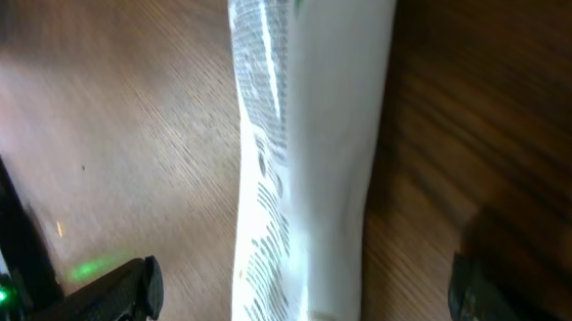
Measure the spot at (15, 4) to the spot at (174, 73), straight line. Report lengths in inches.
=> 10.8 in
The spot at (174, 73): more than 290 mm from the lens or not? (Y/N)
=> N
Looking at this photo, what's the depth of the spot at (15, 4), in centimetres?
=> 33.0 cm
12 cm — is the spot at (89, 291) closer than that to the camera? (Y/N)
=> Y
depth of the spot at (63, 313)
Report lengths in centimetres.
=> 6.5 cm
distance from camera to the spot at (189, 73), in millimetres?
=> 170 mm
